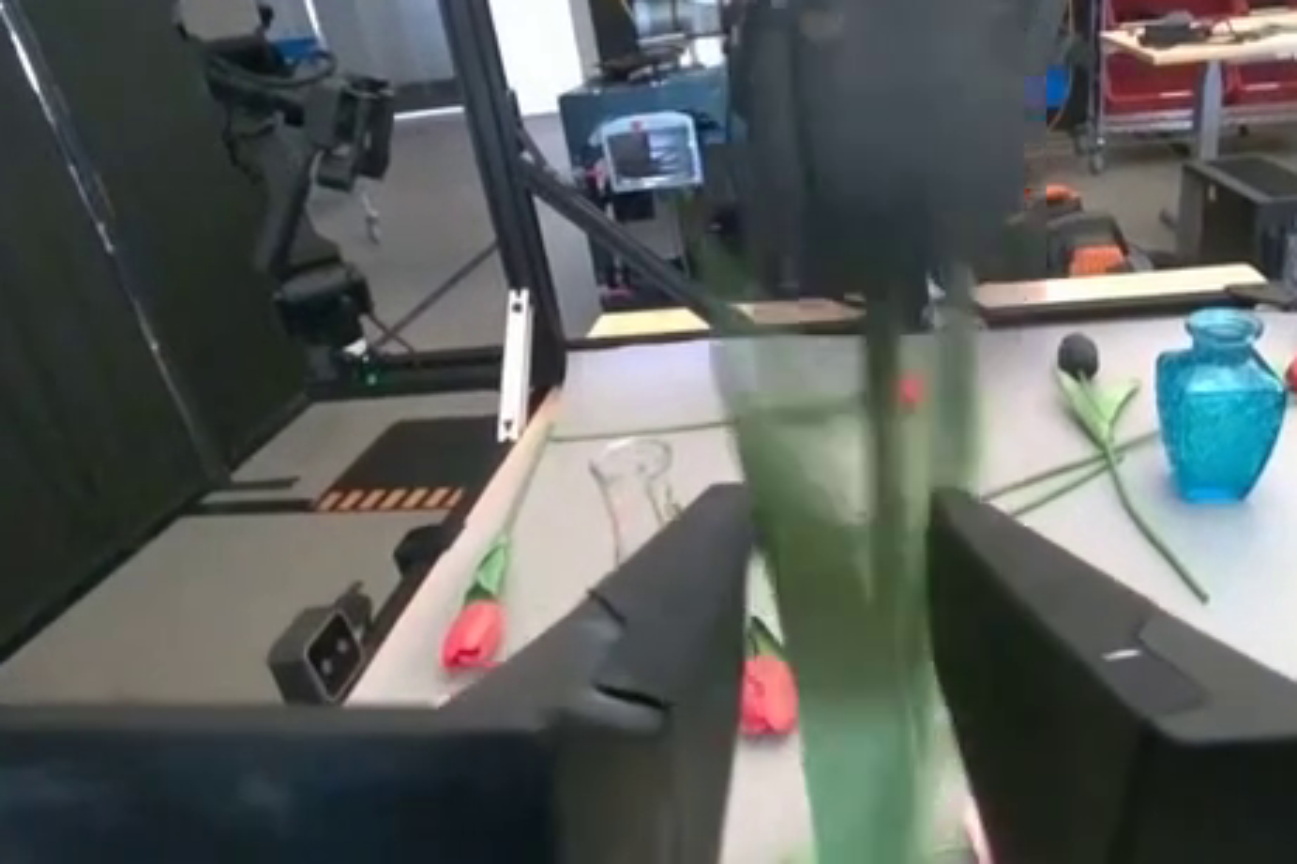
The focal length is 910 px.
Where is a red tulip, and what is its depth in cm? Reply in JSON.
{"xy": [769, 690], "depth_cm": 49.4}
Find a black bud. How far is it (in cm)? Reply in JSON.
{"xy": [1076, 358], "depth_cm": 79.1}
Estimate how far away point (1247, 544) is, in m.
0.580
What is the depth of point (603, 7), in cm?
459.2
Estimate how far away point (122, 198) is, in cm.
234.6
